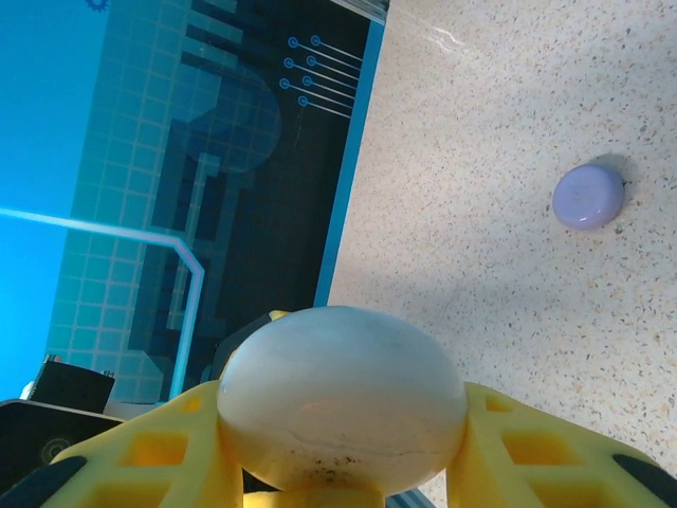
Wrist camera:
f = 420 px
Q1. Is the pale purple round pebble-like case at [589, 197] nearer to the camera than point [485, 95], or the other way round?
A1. The pale purple round pebble-like case at [589, 197] is closest.

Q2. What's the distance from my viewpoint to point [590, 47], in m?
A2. Somewhere near 0.338 m.

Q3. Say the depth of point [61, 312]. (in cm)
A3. Approximately 61.6 cm.

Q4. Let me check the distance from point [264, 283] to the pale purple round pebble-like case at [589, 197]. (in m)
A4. That's roughly 0.555 m.

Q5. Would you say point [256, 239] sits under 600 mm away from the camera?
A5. nope

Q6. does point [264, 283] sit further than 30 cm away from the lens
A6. yep

